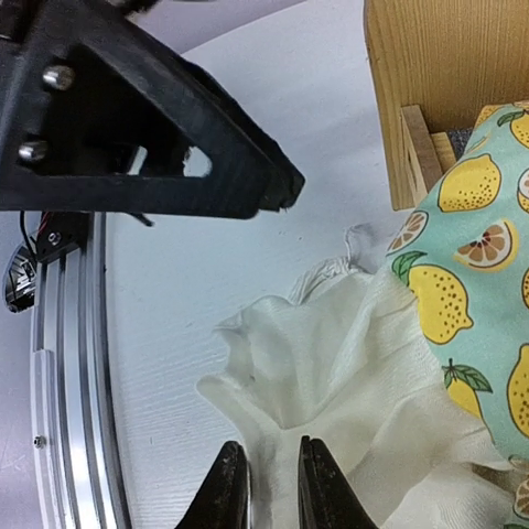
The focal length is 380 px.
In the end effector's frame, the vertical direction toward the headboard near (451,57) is up.
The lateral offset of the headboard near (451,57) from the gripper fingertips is 74 millimeters to the right.
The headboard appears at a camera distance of 129 millimeters.
